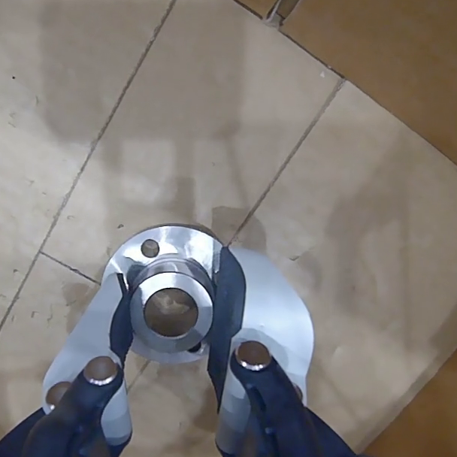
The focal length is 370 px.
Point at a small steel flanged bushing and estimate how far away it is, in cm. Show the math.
Pixel: (167, 307)
Edge pixels: (148, 358), (169, 223)
Apparent size = sqrt((169 - 148)^2 + (358 - 223)^2) = 137 px
True size: about 4.9 cm
Distance from the camera = focal length * true size / apparent size = 370 * 4.9 / 137 = 13.2 cm
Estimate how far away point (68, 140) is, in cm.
13.5
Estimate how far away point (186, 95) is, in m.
0.130
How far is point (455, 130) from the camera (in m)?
0.113
